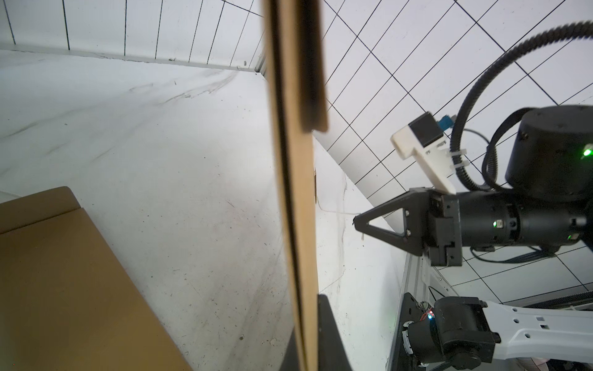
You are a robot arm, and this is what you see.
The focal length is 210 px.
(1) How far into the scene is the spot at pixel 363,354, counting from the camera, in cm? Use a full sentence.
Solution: The camera is separated from the spot at pixel 363,354 by 34.4 centimeters.
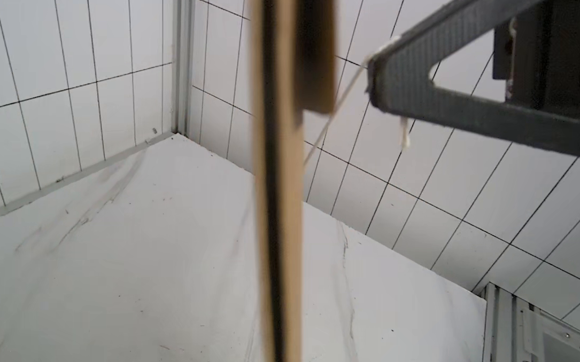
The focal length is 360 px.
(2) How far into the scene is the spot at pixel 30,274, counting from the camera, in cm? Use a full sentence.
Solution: The camera is separated from the spot at pixel 30,274 by 45.2 centimeters.
